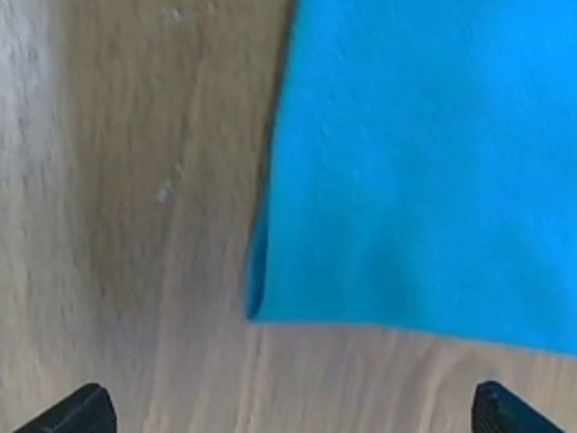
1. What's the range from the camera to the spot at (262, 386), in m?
0.175 m.
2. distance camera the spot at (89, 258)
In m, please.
0.158 m.
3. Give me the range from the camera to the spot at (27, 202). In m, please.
0.151 m.
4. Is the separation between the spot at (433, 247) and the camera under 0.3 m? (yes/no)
Yes.
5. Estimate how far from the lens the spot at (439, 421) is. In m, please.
0.184 m.
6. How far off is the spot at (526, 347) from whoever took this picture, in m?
0.172 m.
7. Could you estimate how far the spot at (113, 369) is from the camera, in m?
0.170 m.
